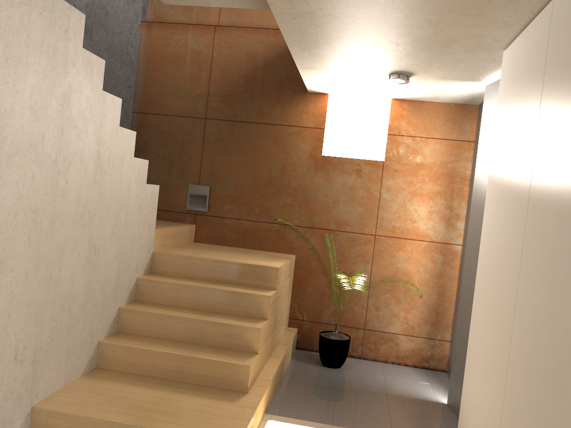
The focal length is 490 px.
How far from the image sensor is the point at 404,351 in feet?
15.5

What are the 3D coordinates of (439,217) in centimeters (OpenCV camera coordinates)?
(145, 3, 466)

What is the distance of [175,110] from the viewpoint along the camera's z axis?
5029 mm

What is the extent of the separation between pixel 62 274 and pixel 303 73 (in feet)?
8.07

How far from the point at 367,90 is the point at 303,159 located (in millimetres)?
901

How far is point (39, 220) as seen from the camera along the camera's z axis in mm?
2555

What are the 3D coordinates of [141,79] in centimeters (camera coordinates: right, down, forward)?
(-148, -138, 508)

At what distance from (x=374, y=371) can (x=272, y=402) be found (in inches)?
50.7

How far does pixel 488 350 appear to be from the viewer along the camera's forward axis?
2.65 m

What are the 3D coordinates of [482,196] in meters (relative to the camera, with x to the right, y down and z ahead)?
(1.45, -0.13, 3.64)

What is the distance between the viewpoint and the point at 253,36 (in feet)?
16.1

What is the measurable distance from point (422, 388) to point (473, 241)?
138 centimetres

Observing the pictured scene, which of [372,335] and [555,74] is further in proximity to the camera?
[372,335]

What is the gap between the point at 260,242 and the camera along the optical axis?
492cm

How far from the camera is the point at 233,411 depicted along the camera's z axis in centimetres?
288

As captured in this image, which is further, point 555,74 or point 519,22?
point 519,22

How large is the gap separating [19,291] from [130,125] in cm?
295

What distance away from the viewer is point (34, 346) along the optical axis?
8.64ft

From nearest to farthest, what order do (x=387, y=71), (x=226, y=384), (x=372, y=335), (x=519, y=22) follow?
(x=519, y=22), (x=226, y=384), (x=387, y=71), (x=372, y=335)

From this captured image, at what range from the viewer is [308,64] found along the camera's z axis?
384cm

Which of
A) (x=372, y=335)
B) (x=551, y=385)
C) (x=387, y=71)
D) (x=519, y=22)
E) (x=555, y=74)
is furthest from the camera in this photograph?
(x=372, y=335)

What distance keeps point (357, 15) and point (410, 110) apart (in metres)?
2.09
